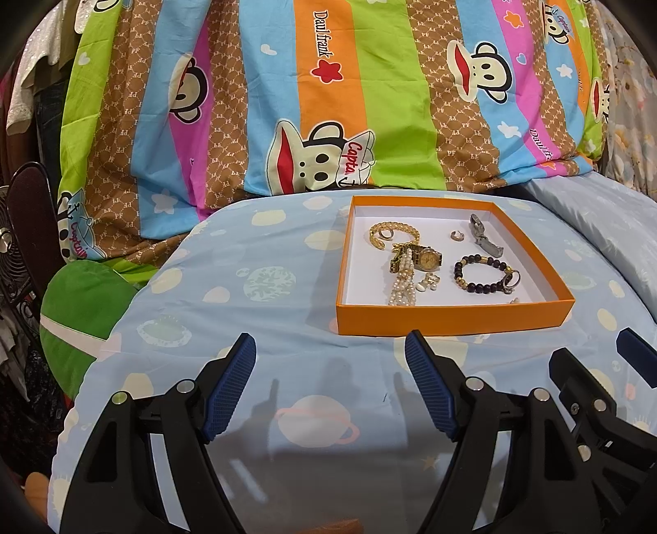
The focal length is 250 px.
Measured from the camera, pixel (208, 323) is 20.3 cm away.
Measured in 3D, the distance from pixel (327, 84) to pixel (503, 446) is 58.5 cm.
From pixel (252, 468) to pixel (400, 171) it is 49.2 cm.
